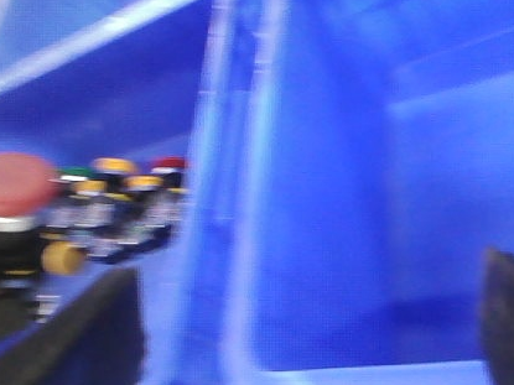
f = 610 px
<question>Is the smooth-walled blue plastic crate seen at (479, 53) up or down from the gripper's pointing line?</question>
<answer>Down</answer>
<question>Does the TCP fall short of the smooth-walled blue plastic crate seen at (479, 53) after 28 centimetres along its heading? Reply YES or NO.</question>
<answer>YES</answer>
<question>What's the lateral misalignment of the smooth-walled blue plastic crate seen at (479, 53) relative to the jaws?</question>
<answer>Right: 15 centimetres</answer>
